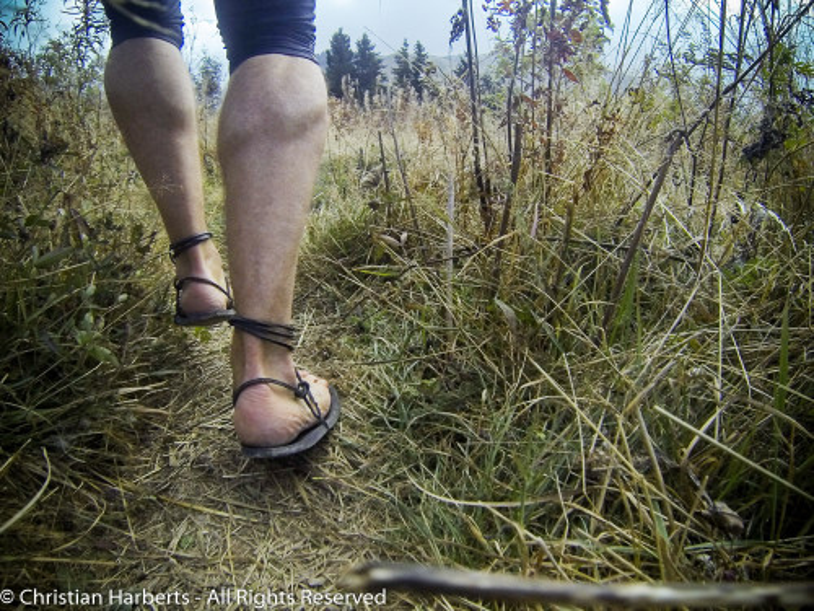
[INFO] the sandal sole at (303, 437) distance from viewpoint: 60.1 centimetres.
